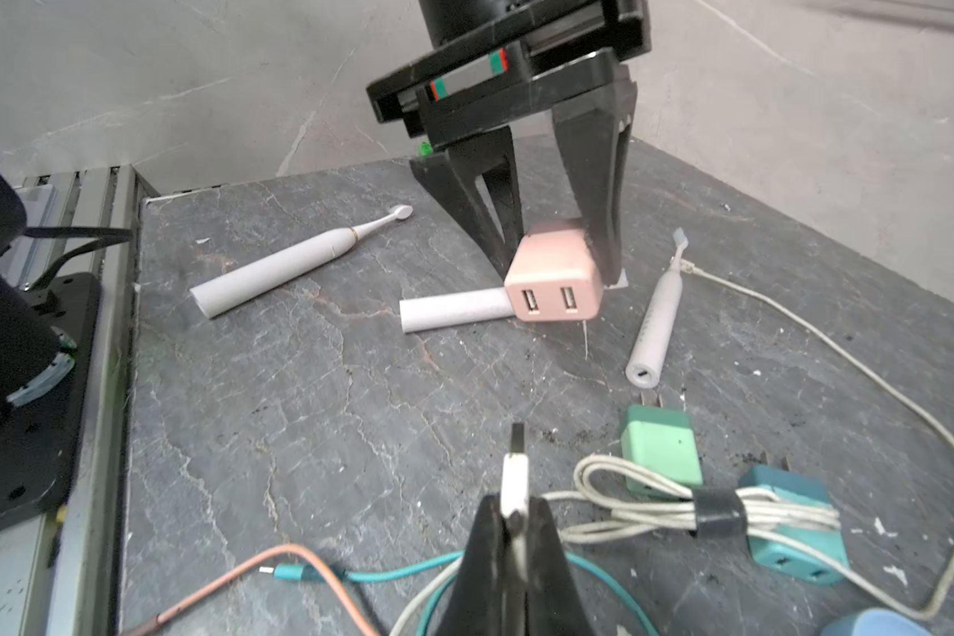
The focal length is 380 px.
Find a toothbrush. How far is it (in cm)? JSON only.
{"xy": [219, 294], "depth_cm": 29.6}
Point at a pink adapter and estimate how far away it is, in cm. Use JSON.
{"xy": [554, 285], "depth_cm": 15.8}
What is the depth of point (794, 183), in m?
0.523
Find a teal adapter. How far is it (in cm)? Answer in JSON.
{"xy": [802, 489], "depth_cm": 21.7}
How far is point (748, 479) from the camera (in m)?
0.228
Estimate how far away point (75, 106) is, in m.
0.404
